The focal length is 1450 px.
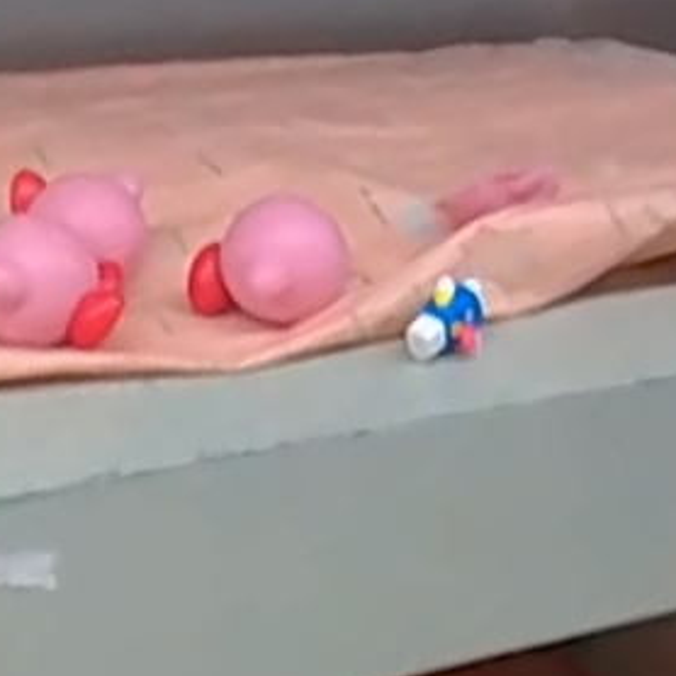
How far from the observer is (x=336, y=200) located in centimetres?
39.3

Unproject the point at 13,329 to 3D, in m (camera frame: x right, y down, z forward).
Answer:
(-0.070, -0.002, 0.311)

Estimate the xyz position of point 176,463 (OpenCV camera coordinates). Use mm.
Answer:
(-31, 24, 276)

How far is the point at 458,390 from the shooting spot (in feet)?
1.028

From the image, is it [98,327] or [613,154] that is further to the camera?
[613,154]

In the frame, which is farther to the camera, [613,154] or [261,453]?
[613,154]

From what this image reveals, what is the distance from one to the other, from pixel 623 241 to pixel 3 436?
0.155m

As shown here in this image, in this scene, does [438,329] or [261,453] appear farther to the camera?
[438,329]

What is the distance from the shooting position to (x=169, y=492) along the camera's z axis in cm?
27.6

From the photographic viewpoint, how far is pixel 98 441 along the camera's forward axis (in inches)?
11.06

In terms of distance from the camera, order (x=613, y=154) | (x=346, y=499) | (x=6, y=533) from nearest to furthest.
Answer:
(x=6, y=533) < (x=346, y=499) < (x=613, y=154)

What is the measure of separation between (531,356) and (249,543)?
8.2cm

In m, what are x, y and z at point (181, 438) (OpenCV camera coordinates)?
(-0.031, 0.020, 0.283)

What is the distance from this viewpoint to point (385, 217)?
38.8cm

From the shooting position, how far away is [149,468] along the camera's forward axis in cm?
27.3

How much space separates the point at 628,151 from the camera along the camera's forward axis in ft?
1.439

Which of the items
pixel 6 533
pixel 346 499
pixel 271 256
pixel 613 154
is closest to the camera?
pixel 6 533

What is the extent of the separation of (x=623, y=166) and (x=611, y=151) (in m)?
0.024

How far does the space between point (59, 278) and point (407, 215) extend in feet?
0.368

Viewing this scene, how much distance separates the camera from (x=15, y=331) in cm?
31.1

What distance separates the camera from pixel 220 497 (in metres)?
0.281

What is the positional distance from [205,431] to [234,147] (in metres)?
0.148
